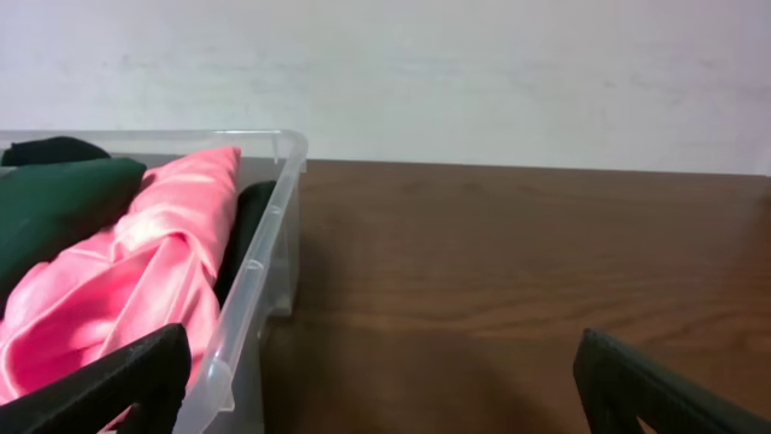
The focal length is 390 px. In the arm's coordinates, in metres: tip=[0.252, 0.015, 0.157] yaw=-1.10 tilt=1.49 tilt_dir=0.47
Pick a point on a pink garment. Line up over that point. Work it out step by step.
Pink garment: pixel (133, 265)
Going straight down, the gripper lands: below the image
Error right in the image: about -0.117 m
Error up in the image: about 0.081 m
Image right, in the arm's axes = (cos(yaw), sin(yaw)) = (cos(-1.10), sin(-1.10)) = (0.454, -0.891)
Image up, in the arm's axes = (-sin(yaw), cos(yaw)) = (0.891, 0.454)
Move = error right * image right + error up * image up = -0.117 * (0.454, -0.891) + 0.081 * (0.891, 0.454) = (0.019, 0.141) m
New position = tip + move = (0.252, 0.015) + (0.019, 0.141) = (0.271, 0.156) m
Distance to move = sqrt(0.019^2 + 0.141^2) = 0.142 m
Lined up to begin with (within 0.02 m)? 0.142 >= 0.02, so no
